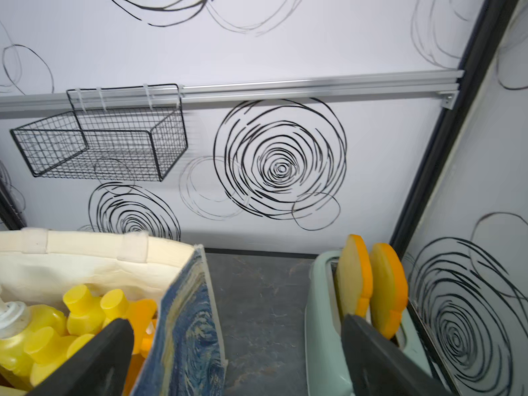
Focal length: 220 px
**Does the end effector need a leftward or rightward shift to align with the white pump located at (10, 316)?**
left

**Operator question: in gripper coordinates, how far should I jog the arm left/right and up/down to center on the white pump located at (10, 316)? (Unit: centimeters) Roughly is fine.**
27 to the left; 15 down

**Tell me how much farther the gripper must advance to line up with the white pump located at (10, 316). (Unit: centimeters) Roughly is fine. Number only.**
12

